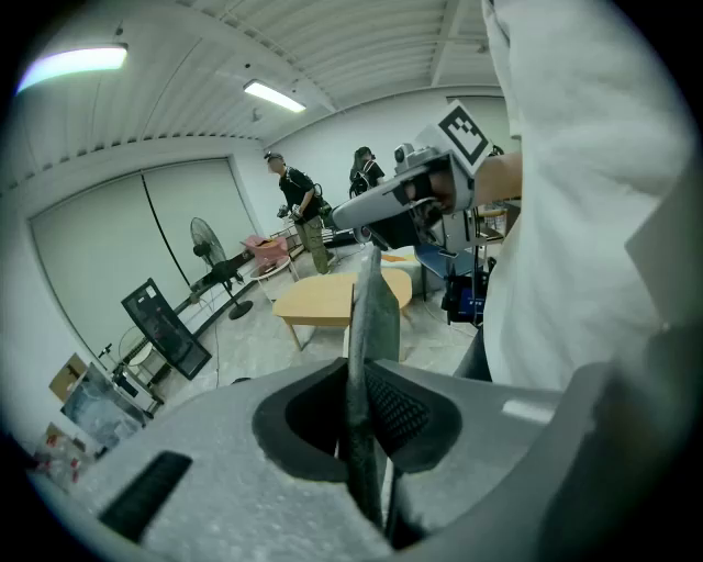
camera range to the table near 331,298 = 1.11 meters.
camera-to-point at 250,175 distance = 2.98 meters.
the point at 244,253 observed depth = 3.11 meters.
